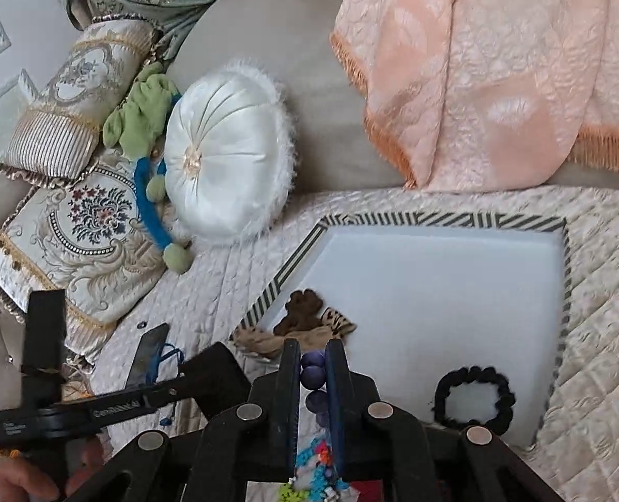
Q: If I'm looking through this camera, how far away is the black scrunchie at (475,400), in metres? Reply in plain English.
A: The camera is separated from the black scrunchie at (475,400) by 0.204m.
Q: Is the distance from the camera to point (437,182) greater than the distance to point (493,280)? Reply YES or NO.
A: YES
Q: Checking: how far is point (571,242) from my camera right now, in metres? Reply in plain English.
A: Point (571,242) appears at a camera distance of 0.260m.
Q: What is the depth value of point (211,354), in metres? Reply in plain English.
A: The camera's distance to point (211,354) comes out to 0.253m.
Q: I'm trying to figure out if point (438,37) or point (316,38) is closer to the camera. Which? Reply in plain English.
A: Of the two, point (438,37) and point (316,38), the one nearest the camera is point (438,37).
